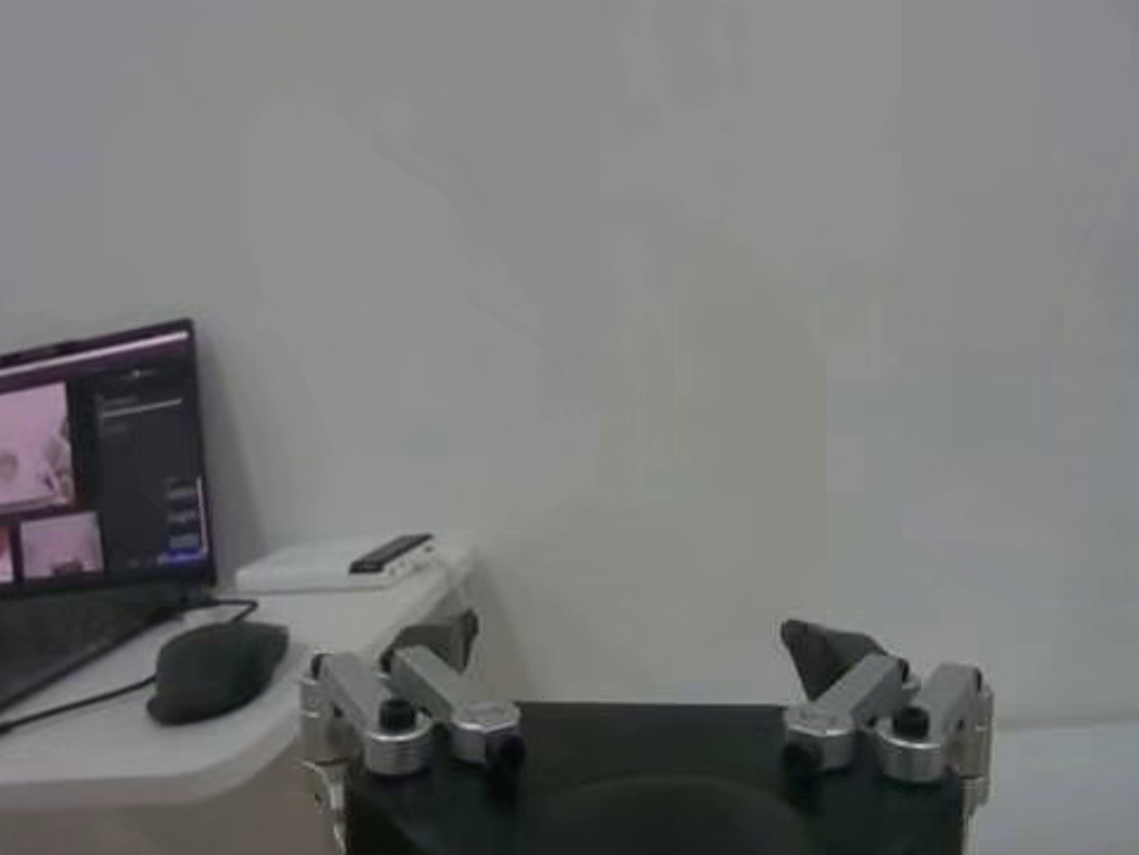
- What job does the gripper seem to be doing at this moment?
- No clear task is under way, as the open gripper is just facing a blank wall.
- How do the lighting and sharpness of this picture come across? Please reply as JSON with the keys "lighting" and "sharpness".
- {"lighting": "dim", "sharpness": "soft and slightly blurry"}
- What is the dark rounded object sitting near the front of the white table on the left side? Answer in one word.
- Mouse
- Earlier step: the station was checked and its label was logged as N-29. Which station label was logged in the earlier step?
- N-29
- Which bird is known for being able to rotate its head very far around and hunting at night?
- The owl
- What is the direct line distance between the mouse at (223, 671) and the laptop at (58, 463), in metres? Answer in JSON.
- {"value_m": 0.449}
